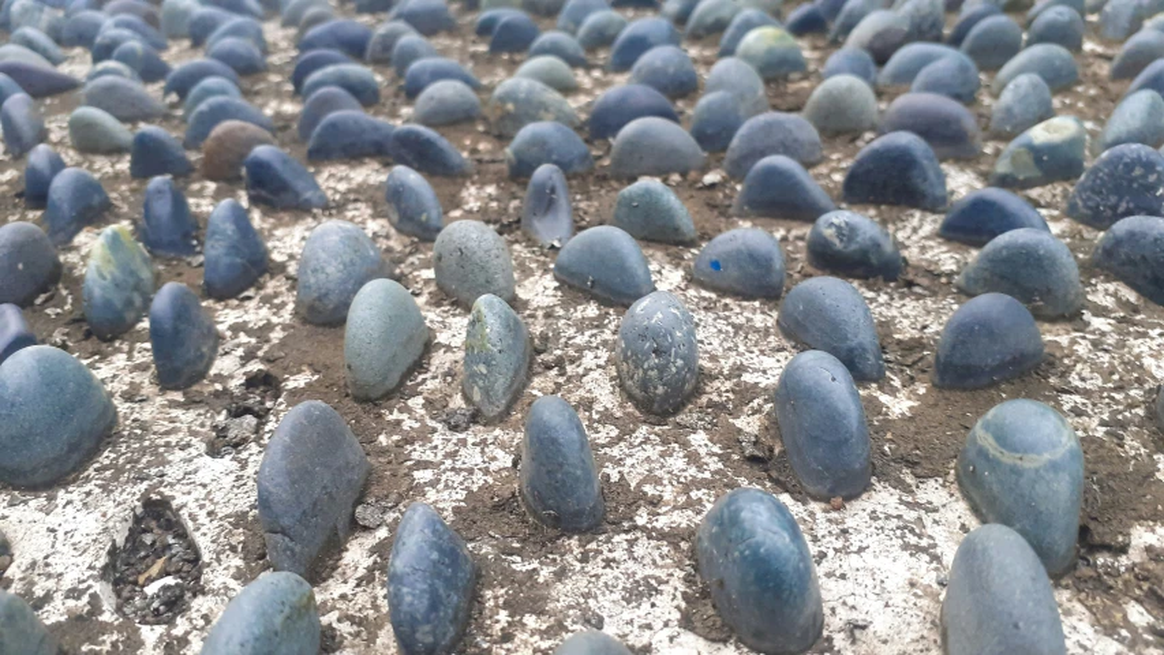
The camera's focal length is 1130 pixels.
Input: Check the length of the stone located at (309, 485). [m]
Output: I'd guess 0.052 meters.
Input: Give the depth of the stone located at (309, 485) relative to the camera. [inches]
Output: It's 13.3 inches away.
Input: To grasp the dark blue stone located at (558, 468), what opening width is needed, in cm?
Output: Best guess: 2.3 centimeters.
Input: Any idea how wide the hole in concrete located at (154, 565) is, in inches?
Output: About 1.1 inches.
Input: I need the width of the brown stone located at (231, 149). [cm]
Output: The brown stone located at (231, 149): about 3.5 centimeters.
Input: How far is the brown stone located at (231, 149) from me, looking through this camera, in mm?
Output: Its depth is about 538 millimeters.
